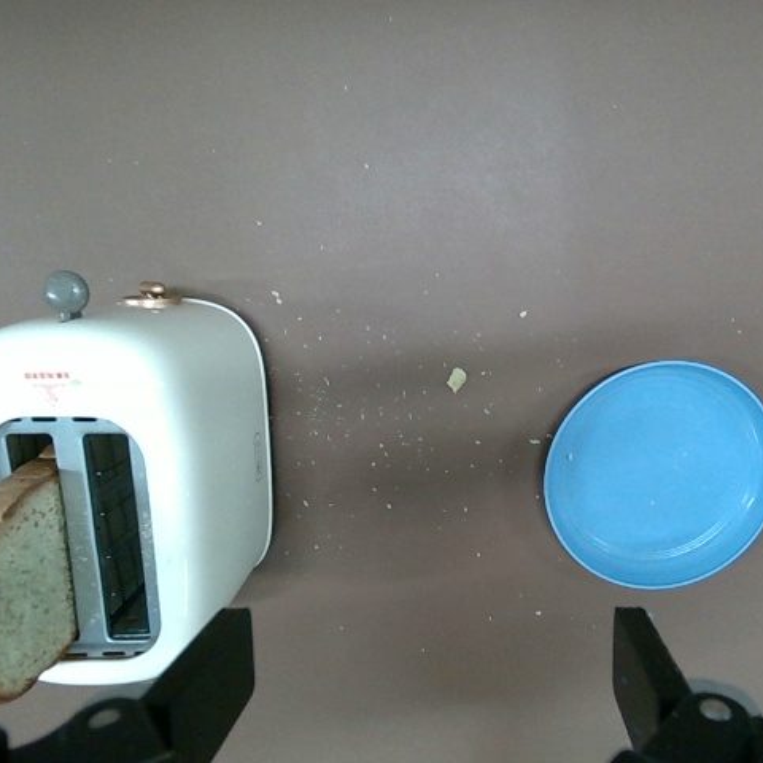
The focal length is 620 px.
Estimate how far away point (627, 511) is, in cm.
52.7
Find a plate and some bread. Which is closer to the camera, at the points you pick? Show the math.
Plate: pixel (665, 464), depth ≈ 52.1 cm
Bread: pixel (18, 615), depth ≈ 31.6 cm
Compare the depths: 31.6 < 52.1
Closer to the camera: bread
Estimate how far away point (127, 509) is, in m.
0.40
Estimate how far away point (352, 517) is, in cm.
52.5
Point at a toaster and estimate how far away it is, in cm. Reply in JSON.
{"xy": [145, 388], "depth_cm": 33.5}
